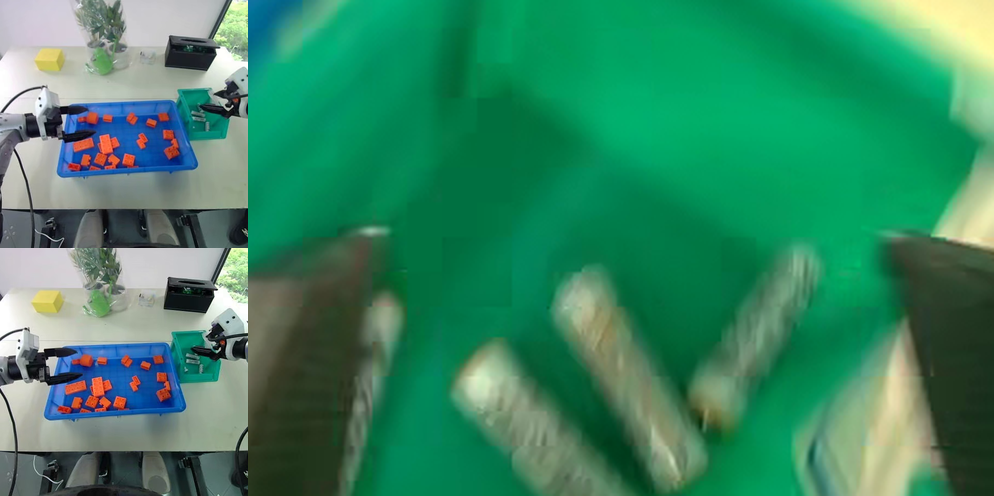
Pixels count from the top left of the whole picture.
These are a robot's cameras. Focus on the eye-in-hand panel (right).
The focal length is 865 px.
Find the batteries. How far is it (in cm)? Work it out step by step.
Position in the image: (545, 447)
Endpoints: (519, 474), (576, 426)
Size in the image = √((576 − 519)² + (474 − 426)²) = 75 px
Physical size ≈ 1.7 cm
Distance from the camera = focal length × physical size ÷ size in the image = 865 × 1.7 ÷ 75 = 19.6 cm
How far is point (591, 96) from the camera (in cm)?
22.3
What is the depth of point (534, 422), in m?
0.196
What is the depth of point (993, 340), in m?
0.077
